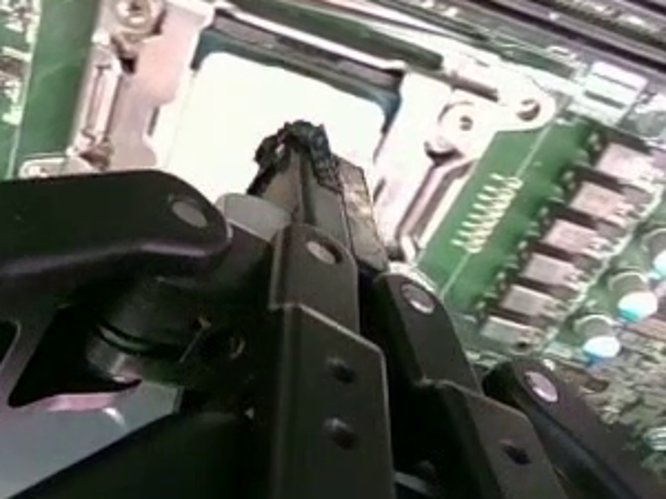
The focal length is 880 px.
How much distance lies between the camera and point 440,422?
0.101m

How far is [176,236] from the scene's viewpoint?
108 mm

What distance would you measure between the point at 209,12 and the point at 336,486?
4.53 inches

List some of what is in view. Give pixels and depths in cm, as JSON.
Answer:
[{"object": "cpu", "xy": [238, 98], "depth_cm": 17.9}]

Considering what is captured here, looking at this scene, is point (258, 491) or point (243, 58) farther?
point (243, 58)

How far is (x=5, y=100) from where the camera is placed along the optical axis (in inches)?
7.44

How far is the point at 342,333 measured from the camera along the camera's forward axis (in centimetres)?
10.2

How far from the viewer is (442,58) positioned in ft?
0.585

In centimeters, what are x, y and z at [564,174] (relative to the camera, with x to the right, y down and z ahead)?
(5.0, -1.6, 19.8)

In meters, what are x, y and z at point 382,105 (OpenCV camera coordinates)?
(0.010, -0.029, 0.181)

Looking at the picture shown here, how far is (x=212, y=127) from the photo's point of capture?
7.23 inches

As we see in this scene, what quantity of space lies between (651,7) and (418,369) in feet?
0.319

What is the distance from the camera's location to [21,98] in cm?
18.9

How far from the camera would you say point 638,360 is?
233mm

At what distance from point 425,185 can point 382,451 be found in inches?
4.50

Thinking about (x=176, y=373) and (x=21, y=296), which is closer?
(x=21, y=296)

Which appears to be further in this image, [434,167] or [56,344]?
[434,167]

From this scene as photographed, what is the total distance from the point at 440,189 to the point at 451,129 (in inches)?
0.61
